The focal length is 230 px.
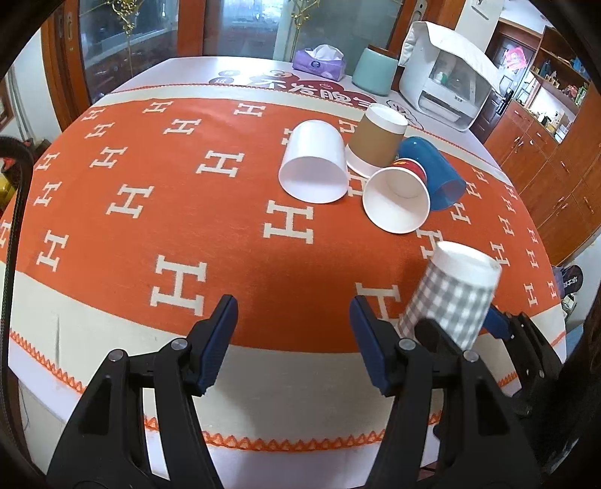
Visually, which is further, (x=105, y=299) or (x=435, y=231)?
(x=435, y=231)

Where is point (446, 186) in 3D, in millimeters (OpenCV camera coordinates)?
(196, -66, 248)

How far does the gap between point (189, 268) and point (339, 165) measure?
16.7cm

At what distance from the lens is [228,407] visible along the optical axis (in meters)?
0.129

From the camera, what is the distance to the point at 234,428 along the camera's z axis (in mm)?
120

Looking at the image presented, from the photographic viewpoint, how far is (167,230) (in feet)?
0.653

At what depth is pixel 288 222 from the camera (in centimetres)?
23.1

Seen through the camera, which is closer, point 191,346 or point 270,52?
point 191,346

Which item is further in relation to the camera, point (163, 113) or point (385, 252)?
point (163, 113)

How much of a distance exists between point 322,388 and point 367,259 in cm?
13.0

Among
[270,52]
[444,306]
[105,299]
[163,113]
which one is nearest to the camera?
[444,306]

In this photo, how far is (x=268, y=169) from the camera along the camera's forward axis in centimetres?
26.9

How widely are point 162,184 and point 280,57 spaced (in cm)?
70.4

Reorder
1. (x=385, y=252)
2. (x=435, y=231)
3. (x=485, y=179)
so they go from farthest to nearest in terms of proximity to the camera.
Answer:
(x=485, y=179)
(x=435, y=231)
(x=385, y=252)

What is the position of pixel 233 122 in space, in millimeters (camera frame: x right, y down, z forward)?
(-95, -177, 319)

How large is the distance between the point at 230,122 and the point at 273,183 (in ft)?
0.503

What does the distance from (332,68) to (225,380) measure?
2.314 feet

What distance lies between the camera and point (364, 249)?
0.230 meters

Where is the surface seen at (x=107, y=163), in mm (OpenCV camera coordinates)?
(-261, -102, 231)

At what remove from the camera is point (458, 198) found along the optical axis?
28.0 centimetres

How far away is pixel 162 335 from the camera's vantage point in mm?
147

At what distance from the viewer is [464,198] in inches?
13.37

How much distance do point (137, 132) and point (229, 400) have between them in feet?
1.226
